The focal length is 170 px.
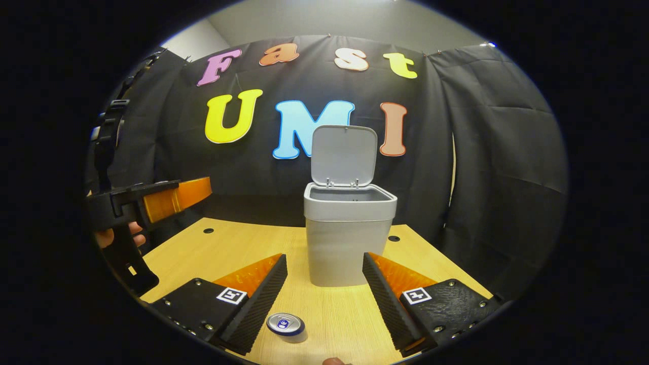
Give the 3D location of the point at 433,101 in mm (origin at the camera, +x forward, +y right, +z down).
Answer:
(618, 591, -543)

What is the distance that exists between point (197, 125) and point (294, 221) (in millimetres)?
724

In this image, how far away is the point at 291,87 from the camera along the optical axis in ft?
1.87

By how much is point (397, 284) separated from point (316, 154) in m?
0.41

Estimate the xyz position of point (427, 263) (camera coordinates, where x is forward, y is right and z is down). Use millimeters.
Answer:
(406, 336, 288)

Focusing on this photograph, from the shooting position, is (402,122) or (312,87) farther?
(402,122)

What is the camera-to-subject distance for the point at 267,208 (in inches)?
27.14

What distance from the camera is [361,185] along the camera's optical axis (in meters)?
0.49

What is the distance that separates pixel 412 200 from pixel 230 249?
84.3 centimetres

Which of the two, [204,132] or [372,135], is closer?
[372,135]

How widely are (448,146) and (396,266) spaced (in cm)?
88.9

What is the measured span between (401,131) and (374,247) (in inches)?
24.22

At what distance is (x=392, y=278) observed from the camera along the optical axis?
0.09 metres

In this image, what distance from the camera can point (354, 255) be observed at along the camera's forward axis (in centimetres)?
33.3

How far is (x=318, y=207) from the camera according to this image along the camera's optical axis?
29.9 cm

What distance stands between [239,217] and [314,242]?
1.797 ft

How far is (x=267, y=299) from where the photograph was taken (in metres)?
0.08

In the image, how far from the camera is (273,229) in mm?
658

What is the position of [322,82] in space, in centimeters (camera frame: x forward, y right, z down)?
(57.7, -1.8, -53.0)

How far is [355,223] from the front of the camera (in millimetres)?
309

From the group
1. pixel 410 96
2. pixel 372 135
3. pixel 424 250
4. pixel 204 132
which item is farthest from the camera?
pixel 410 96

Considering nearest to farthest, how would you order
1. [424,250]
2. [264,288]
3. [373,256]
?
[264,288]
[373,256]
[424,250]

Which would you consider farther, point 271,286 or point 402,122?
point 402,122
